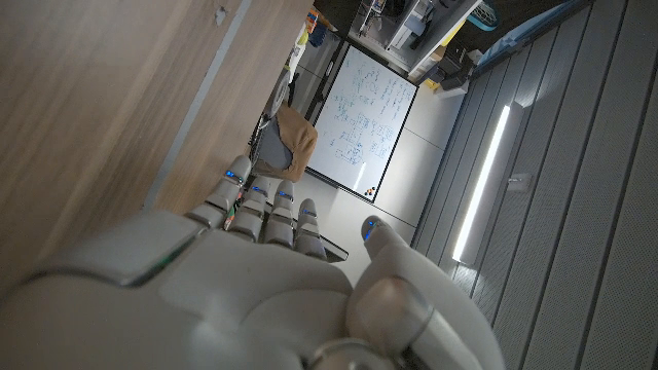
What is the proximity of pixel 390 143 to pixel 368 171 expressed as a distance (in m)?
0.324

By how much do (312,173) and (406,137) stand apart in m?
1.176

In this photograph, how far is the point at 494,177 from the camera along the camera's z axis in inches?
67.19

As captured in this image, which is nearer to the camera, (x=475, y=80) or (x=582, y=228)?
(x=582, y=228)

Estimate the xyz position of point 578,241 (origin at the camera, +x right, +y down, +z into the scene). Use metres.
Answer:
(1.292, 0.238, 1.159)

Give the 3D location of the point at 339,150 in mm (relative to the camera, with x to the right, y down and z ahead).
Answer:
(139, -336, 2069)

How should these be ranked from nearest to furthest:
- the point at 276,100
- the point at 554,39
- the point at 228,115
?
the point at 228,115, the point at 276,100, the point at 554,39

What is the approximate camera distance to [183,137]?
24.7 centimetres

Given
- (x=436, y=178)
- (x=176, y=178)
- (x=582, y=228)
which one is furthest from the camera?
(x=436, y=178)

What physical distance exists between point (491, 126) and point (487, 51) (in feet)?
2.921

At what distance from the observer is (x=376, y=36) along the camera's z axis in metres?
2.180

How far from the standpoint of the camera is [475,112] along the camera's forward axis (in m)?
2.323

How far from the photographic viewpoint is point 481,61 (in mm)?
2433

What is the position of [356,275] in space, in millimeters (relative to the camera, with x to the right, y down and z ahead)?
(328, 817, 2353)

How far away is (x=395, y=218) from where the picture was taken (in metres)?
2.431

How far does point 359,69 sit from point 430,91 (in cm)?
94.1

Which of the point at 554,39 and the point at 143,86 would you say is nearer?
the point at 143,86

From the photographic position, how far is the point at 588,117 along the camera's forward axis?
4.378 feet

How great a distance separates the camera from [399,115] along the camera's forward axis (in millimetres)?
2156

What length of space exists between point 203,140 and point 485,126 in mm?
2488

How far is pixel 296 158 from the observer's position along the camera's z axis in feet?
5.507

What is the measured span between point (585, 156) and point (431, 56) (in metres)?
1.317

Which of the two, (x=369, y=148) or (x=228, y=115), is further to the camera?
(x=369, y=148)
